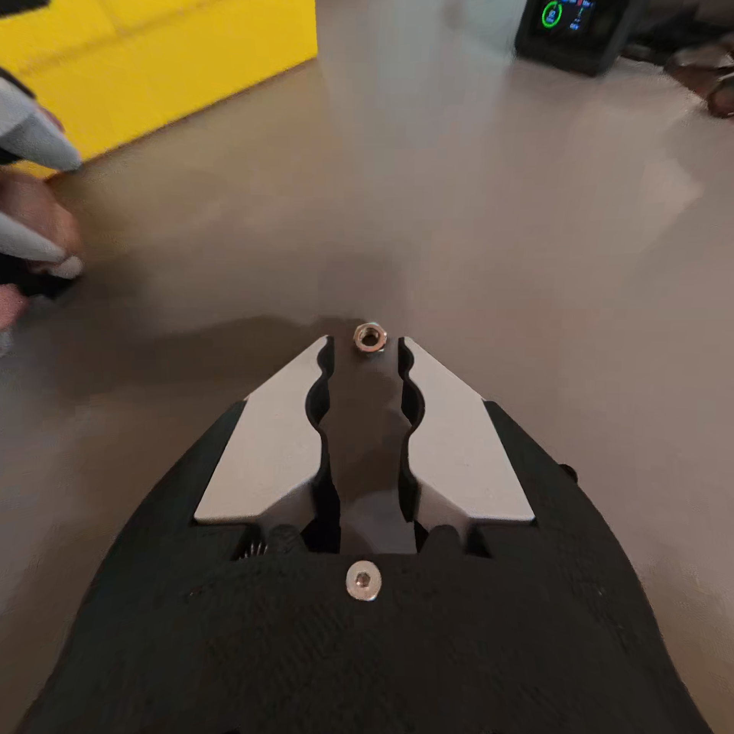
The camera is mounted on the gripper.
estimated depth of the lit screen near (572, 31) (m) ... 0.22
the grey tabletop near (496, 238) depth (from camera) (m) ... 0.19
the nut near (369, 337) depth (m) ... 0.17
